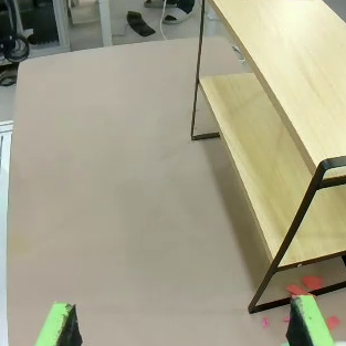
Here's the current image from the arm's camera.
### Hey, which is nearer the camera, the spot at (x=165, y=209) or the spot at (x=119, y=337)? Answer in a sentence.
The spot at (x=119, y=337) is the nearer one.

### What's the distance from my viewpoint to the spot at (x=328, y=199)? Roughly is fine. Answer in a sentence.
It's roughly 568 millimeters from the lens.

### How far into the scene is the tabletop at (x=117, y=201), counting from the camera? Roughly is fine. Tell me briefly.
Close to 751 millimeters.

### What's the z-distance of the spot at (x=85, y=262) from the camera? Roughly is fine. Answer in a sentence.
I'd say 667 millimeters.

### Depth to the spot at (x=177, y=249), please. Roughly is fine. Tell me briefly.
690 millimeters, roughly.

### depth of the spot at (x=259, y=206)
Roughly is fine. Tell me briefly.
Close to 555 millimeters.

